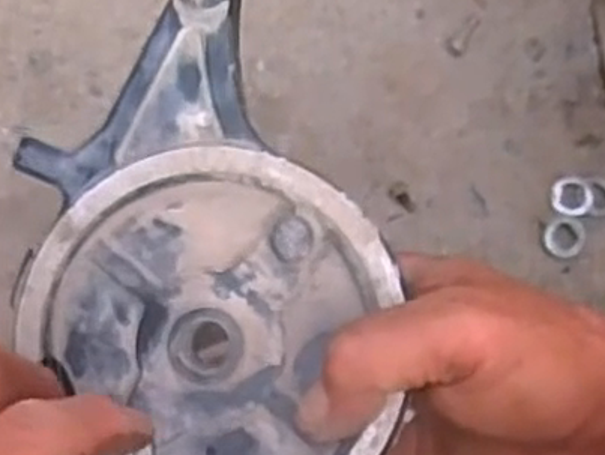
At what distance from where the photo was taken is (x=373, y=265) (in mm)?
312

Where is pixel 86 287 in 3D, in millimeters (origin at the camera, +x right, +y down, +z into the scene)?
(-70, 20, 330)

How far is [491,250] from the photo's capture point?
0.60 meters

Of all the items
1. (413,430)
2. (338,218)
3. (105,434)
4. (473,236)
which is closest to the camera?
(105,434)

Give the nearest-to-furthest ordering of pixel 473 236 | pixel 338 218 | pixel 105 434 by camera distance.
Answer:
pixel 105 434, pixel 338 218, pixel 473 236

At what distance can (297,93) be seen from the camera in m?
0.62

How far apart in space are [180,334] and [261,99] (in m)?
0.31

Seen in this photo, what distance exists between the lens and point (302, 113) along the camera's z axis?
61.6 cm

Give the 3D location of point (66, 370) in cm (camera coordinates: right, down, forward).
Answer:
(-7.6, 4.6, 32.8)

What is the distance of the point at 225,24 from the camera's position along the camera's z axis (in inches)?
12.90

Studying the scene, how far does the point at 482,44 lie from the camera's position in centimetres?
63.0

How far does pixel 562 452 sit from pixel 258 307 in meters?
0.10

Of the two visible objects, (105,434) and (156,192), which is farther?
(156,192)

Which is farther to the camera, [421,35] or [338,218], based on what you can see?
[421,35]

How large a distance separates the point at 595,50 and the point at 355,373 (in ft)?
1.34

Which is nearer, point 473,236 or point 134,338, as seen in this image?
point 134,338

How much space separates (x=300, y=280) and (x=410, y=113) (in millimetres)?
321

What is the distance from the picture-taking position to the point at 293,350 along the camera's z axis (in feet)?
1.04

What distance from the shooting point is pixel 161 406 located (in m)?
0.32

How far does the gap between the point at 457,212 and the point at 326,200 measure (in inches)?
11.90

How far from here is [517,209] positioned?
606mm

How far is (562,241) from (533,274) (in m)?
0.03

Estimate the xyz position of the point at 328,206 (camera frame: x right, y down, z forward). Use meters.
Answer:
(0.008, -0.006, 0.315)
